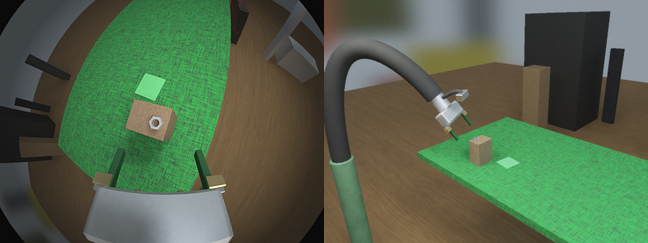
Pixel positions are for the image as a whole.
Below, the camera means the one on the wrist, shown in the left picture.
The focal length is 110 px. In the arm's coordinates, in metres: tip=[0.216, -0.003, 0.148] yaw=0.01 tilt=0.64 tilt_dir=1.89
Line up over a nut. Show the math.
Nut: at (153, 121)
Going straight down, the gripper lands at: (172, 144)
Gap right in the image ≈ -0.020 m
Gap up in the image ≈ 0.044 m
Image right, in the arm's axes = (cos(yaw), sin(yaw)) = (cos(0.01), sin(0.01)) = (1.000, 0.010)
Image up, in the arm's axes = (-sin(yaw), cos(yaw)) = (-0.010, 1.000)
Move = gap right × image right + gap up × image up = -0.020 × (1.000, 0.010) + 0.044 × (-0.010, 1.000) = (-0.020, 0.044) m
Goal = tip + move = (0.216, -0.003) + (-0.020, 0.044) = (0.196, 0.041) m
Length of the move = √((-0.020)² + 0.044²) = 0.048 m
Lined up to begin with (within 0.02 m)? 0.048 ≥ 0.02, so no
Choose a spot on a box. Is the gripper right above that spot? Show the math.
Box: at (145, 114)
Going straight down, the gripper lands at: (172, 144)
Gap right in the image ≈ -0.035 m
Gap up in the image ≈ 0.057 m
Image right, in the arm's axes = (cos(yaw), sin(yaw)) = (cos(0.01), sin(0.01)) = (1.000, 0.010)
Image up, in the arm's axes = (-sin(yaw), cos(yaw)) = (-0.010, 1.000)
Move = gap right × image right + gap up × image up = -0.035 × (1.000, 0.010) + 0.057 × (-0.010, 1.000) = (-0.036, 0.057) m
Goal = tip + move = (0.216, -0.003) + (-0.036, 0.057) = (0.180, 0.054) m
Length of the move = √((-0.036)² + 0.057²) = 0.067 m
Lined up (within 0.02 m)? 0.067 ≥ 0.02, so no
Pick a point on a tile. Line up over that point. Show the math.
Tile: at (150, 86)
Going straight down, the gripper lands at: (172, 144)
Gap right in the image ≈ -0.061 m
Gap up in the image ≈ 0.150 m
Image right, in the arm's axes = (cos(yaw), sin(yaw)) = (cos(0.01), sin(0.01)) = (1.000, 0.010)
Image up, in the arm's axes = (-sin(yaw), cos(yaw)) = (-0.010, 1.000)
Move = gap right × image right + gap up × image up = -0.061 × (1.000, 0.010) + 0.150 × (-0.010, 1.000) = (-0.062, 0.149) m
Goal = tip + move = (0.216, -0.003) + (-0.062, 0.149) = (0.154, 0.146) m
Length of the move = √((-0.062)² + 0.149²) = 0.161 m
Lined up to begin with (within 0.02 m)? 0.161 ≥ 0.02, so no
